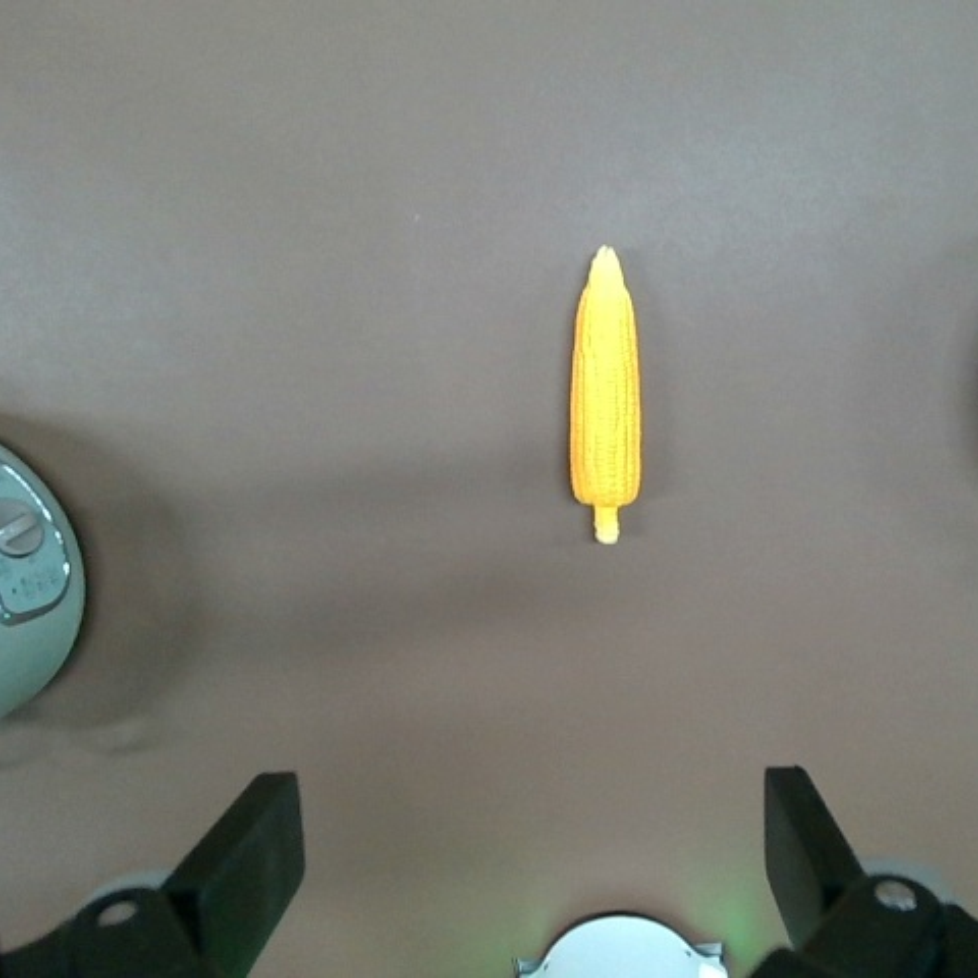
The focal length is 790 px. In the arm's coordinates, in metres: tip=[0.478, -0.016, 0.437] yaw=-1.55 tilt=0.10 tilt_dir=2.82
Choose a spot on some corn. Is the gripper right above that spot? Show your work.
Corn: at (608, 382)
Spot straight below the gripper: (585, 459)
Offset right in the image: about 0.016 m
Offset up in the image: about 0.054 m
Image right, in the arm's axes = (cos(yaw), sin(yaw)) = (cos(-1.55), sin(-1.55)) = (0.021, -1.000)
Image up, in the arm's axes = (-sin(yaw), cos(yaw)) = (1.000, 0.021)
Move = offset right * image right + offset up * image up = 0.016 * (0.021, -1.000) + 0.054 * (1.000, 0.021) = (0.054, -0.015) m
Target = tip + move = (0.478, -0.016) + (0.054, -0.015) = (0.532, -0.031) m
Distance to move = sqrt(0.054^2 + (-0.015)^2) = 0.056 m
Lined up (within 0.02 m)? 0.056 >= 0.02, so no
